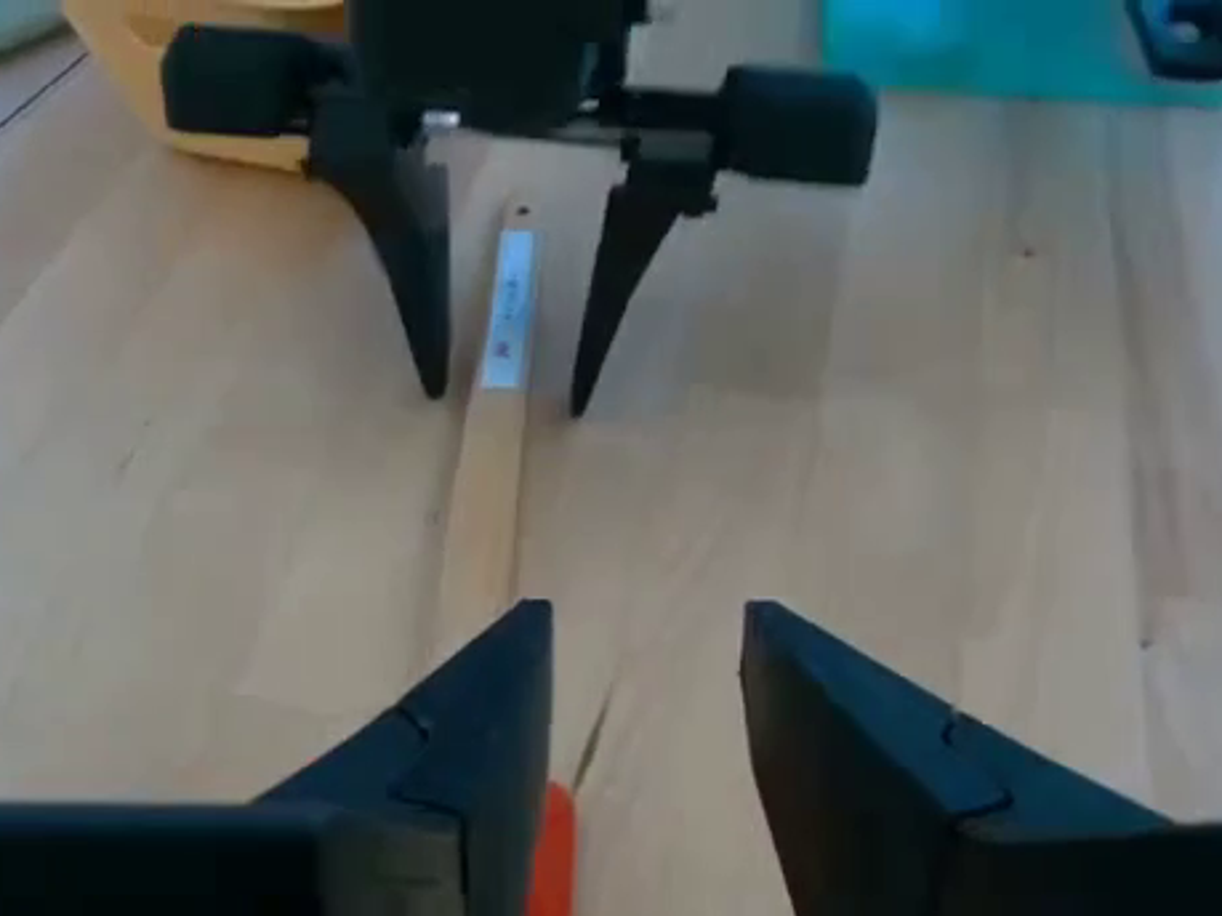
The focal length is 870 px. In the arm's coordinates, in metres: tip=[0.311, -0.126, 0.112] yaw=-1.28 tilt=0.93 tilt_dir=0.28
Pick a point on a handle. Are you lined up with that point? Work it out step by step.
Handle: pixel (1191, 38)
Spot straight below the gripper: (597, 841)
Gap right in the picture ≈ 0.160 m
Gap up in the picture ≈ 0.186 m
Picture right, in the arm's axes = (cos(yaw), sin(yaw)) = (cos(-1.28), sin(-1.28)) = (0.287, -0.958)
Picture up, in the arm's axes = (-sin(yaw), cos(yaw)) = (0.958, 0.287)
Move = gap right × picture right + gap up × picture up = 0.160 × (0.287, -0.958) + 0.186 × (0.958, 0.287) = (0.224, -0.100) m
New position = tip + move = (0.311, -0.126) + (0.224, -0.100) = (0.535, -0.226) m
Distance to move = √(0.224² + (-0.100)²) = 0.245 m
Lined up (within 0.02 m)? 0.245 ≥ 0.02, so no
